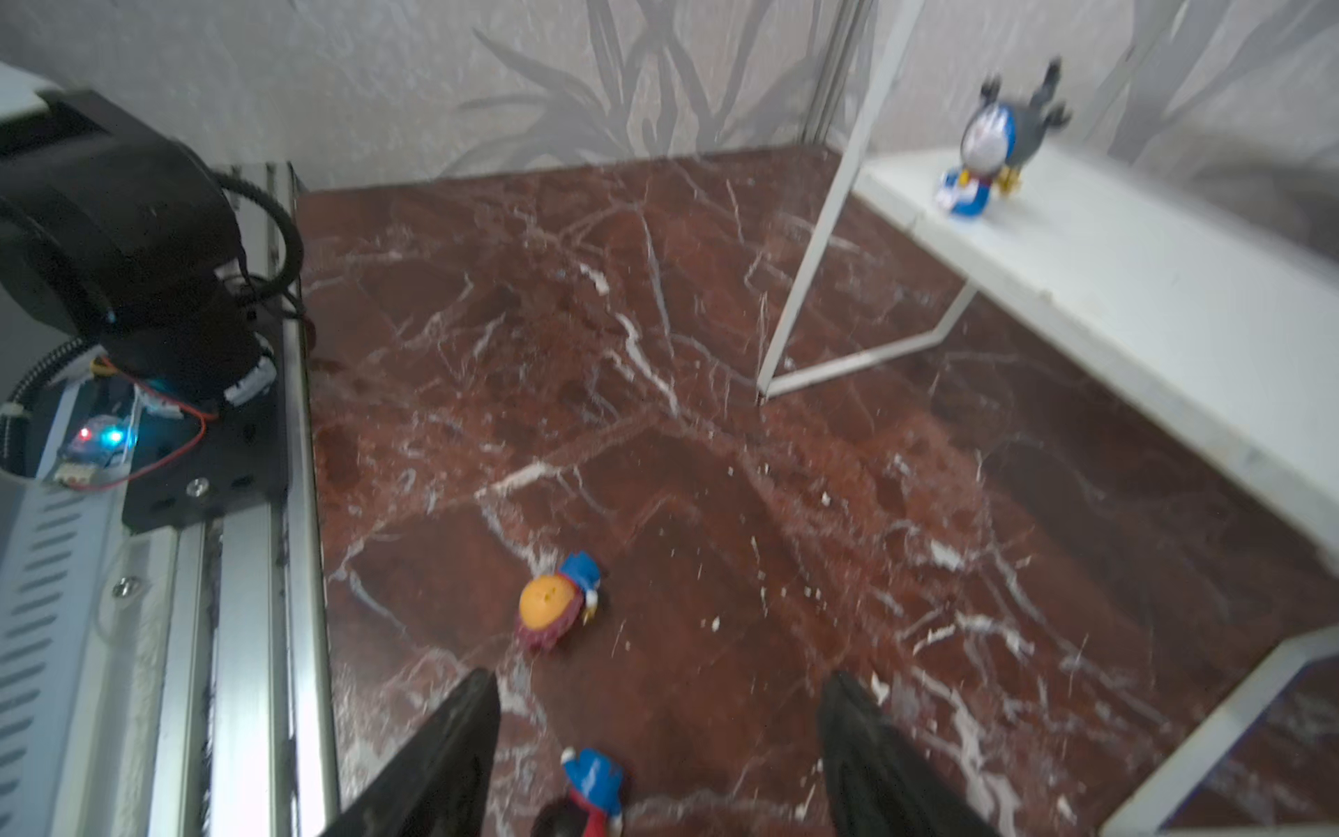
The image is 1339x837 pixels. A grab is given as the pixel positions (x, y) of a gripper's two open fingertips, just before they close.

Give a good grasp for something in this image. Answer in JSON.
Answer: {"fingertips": [[534, 571], [590, 654]]}

